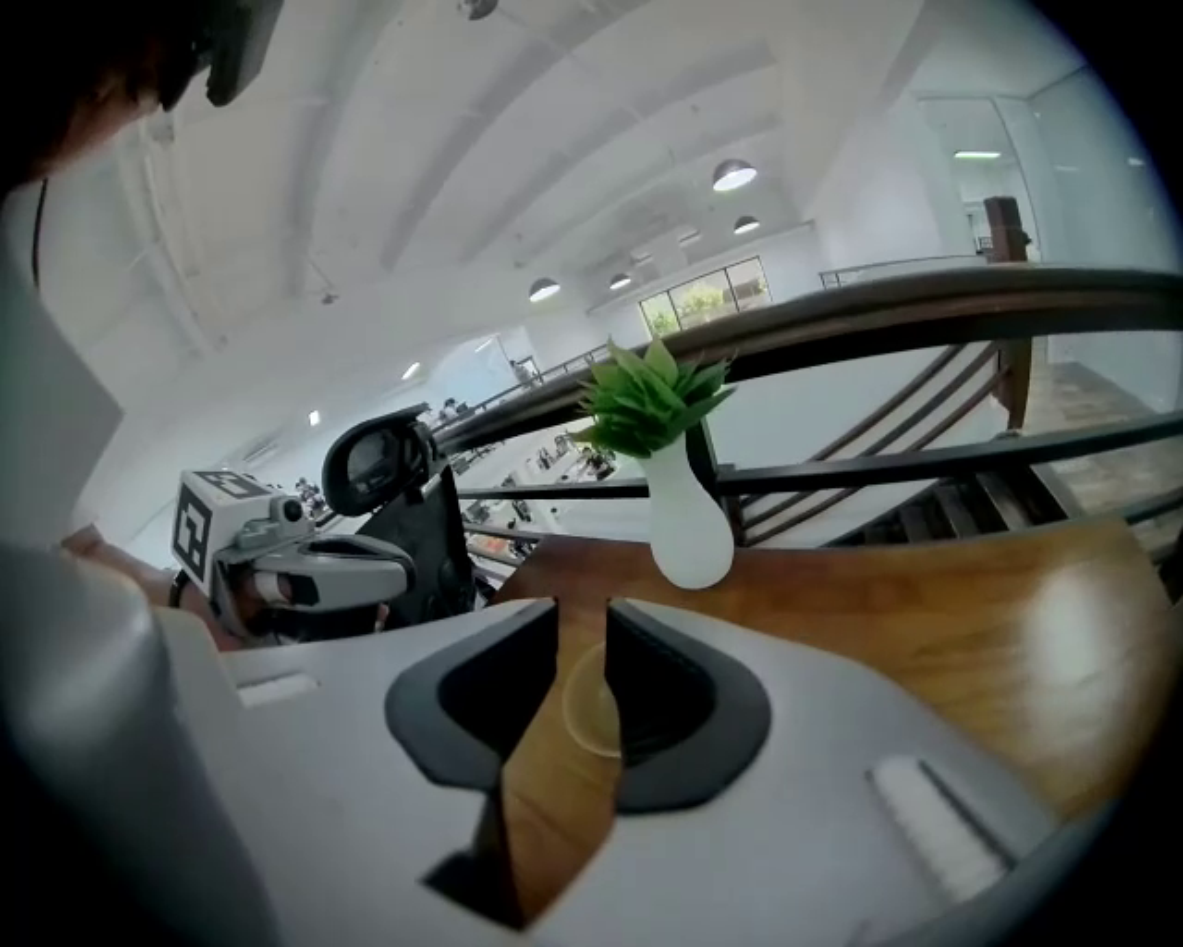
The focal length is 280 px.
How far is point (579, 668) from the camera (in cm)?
25.4
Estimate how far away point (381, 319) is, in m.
3.46
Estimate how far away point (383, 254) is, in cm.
287.1
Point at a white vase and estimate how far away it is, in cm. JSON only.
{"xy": [692, 541], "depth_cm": 30.2}
